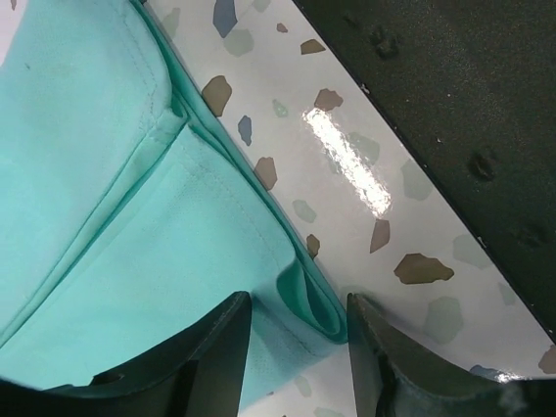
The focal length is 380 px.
How far laterally do the gripper fingers have to travel to be aligned with the teal fabric at pixel (x=138, y=217), in m? Number only. Use signs: + is right.
Answer:
-0.080
Quick check: fingertips to the teal fabric at pixel (x=138, y=217), along the approach axis, how far, in m? Number only.
Answer:
0.051
